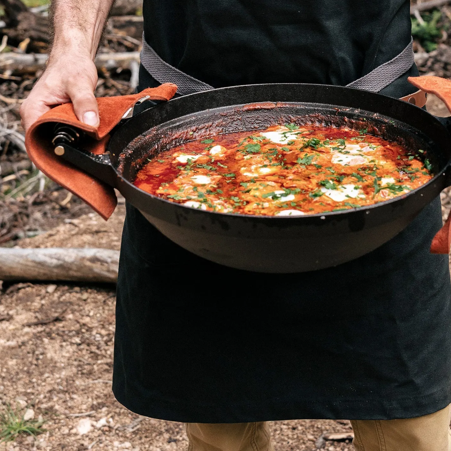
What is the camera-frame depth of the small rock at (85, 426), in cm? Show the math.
Edges: (76, 427), (93, 427)
Actual span parallel to the image plane ≈ 9.0 cm
Span in pixels = 93 - 76 = 17 px
Focal length ≈ 630 px
Distance from the camera = focal length * actual span / span in pixels = 630 * 9.0 / 17 = 333.5 cm
